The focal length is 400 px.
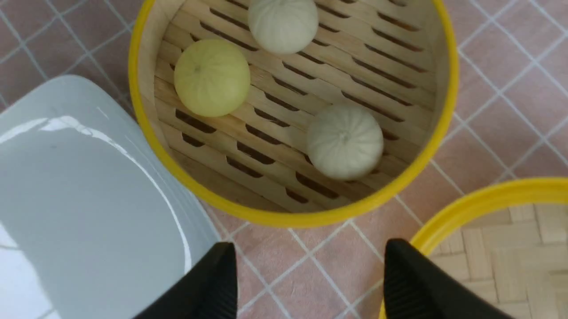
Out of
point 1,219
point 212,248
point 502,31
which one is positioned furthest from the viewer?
point 502,31

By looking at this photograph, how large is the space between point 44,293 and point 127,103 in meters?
0.16

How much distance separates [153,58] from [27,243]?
176mm

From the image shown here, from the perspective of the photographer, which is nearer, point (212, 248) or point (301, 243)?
point (212, 248)

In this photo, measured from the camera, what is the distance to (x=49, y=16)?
0.36m

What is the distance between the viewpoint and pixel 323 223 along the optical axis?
25.7 centimetres

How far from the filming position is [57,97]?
32.2 centimetres

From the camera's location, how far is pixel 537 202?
280mm

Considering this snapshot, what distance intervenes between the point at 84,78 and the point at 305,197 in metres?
0.20

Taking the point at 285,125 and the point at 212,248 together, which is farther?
the point at 285,125

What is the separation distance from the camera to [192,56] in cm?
28.4

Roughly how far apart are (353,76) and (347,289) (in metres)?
0.17

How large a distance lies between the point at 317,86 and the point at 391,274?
0.22m

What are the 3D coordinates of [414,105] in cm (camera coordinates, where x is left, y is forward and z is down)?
(-9.3, 30.6, -4.7)

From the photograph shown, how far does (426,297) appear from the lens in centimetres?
8.5

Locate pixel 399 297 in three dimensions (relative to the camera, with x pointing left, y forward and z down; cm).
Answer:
(-2.7, 10.2, 3.3)

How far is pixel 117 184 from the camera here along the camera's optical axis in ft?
1.05

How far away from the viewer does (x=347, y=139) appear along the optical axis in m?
0.27

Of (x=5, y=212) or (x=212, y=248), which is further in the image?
(x=5, y=212)

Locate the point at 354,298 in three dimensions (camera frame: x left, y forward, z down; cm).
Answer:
(-4.6, 30.4, 9.9)

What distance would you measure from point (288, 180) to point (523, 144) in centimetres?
19.2

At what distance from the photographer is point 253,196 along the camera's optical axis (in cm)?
29.3

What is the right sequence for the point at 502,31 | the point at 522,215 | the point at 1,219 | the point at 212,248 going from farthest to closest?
the point at 502,31 > the point at 1,219 > the point at 522,215 > the point at 212,248
